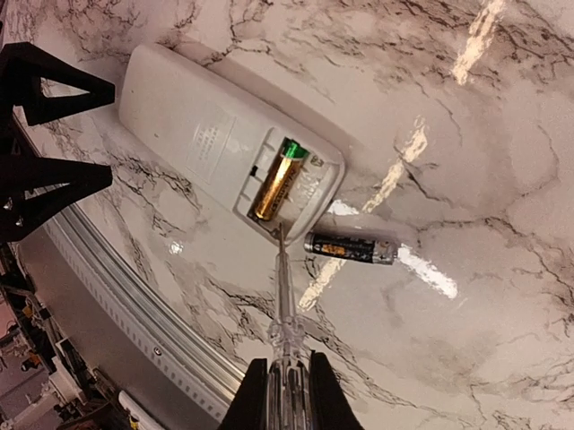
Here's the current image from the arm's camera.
Turned a quarter turn clockwise, would the gold battery located at (x=285, y=169) sit above the dark battery located at (x=373, y=251) in the picture?

yes

If the photo were rotated 180 degrees, which side of the dark battery located at (x=373, y=251) would the gold battery located at (x=285, y=169) be on, left or right?

right

